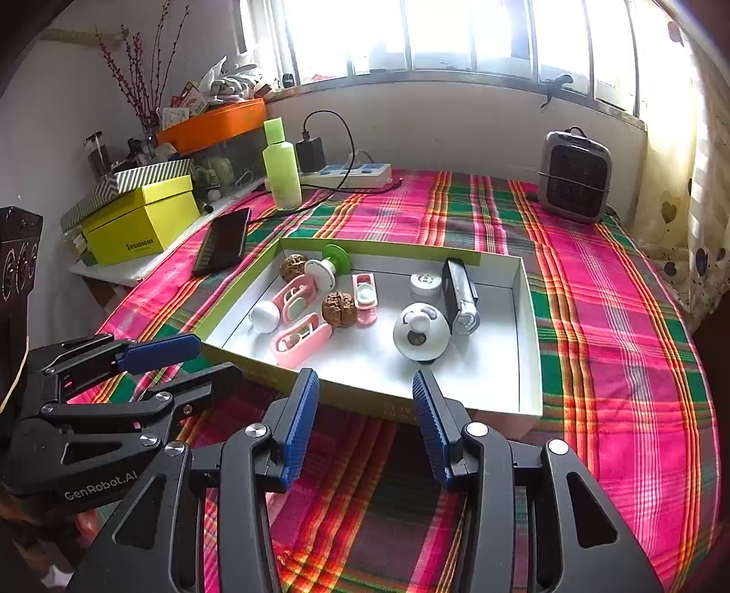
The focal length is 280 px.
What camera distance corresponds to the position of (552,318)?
205 mm

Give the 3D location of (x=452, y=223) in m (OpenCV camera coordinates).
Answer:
(0.112, -0.104, 0.328)

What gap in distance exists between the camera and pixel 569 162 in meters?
0.281

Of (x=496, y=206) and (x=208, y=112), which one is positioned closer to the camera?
(x=496, y=206)

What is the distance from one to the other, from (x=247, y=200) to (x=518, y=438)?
0.578 m

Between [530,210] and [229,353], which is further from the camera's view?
[530,210]

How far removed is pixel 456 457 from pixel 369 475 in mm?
93

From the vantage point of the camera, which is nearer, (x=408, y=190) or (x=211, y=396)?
(x=211, y=396)

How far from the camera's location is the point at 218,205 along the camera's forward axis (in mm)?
540

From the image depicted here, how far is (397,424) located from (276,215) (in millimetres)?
374

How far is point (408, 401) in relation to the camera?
13.9cm

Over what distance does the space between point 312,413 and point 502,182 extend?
1.734 ft

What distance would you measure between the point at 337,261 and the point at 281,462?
0.210 metres

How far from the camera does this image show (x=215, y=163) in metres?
0.522

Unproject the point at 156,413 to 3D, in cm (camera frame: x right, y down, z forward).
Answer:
(-8.1, 4.2, 8.2)

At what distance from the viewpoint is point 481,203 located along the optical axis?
0.382 metres

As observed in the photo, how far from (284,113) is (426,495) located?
0.782m

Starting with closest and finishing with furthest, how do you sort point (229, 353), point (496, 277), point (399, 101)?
point (229, 353) → point (496, 277) → point (399, 101)

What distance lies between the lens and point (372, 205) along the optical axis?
40.1cm

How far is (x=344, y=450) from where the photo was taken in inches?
6.10

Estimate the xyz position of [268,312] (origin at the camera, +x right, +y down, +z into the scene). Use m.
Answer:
(-0.077, 0.005, 0.220)

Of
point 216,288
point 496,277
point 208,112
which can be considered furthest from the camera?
point 208,112

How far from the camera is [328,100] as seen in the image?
53.1 cm
